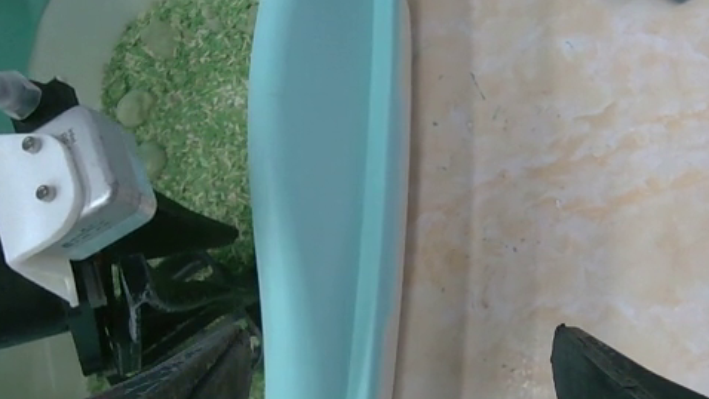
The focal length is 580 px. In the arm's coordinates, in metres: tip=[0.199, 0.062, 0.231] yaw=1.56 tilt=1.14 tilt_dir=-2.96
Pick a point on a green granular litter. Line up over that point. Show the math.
Green granular litter: pixel (177, 67)
Where the gripper would land: (551, 369)
Offset right in the picture ≈ -0.301 m
Offset up in the picture ≈ 0.256 m
Picture right, in the arm's axes = (cos(yaw), sin(yaw)) = (cos(1.56), sin(1.56)) = (0.011, 1.000)
Picture up, in the arm's axes = (-sin(yaw), cos(yaw)) = (-1.000, 0.011)
Move = offset right × picture right + offset up × picture up = -0.301 × (0.011, 1.000) + 0.256 × (-1.000, 0.011) = (-0.259, -0.298) m
New position = tip + move = (0.199, 0.062) + (-0.259, -0.298) = (-0.060, -0.236) m
Length of the move = √((-0.259)² + (-0.298)²) = 0.395 m
Already lined up (within 0.02 m)? 0.395 ≥ 0.02, so no
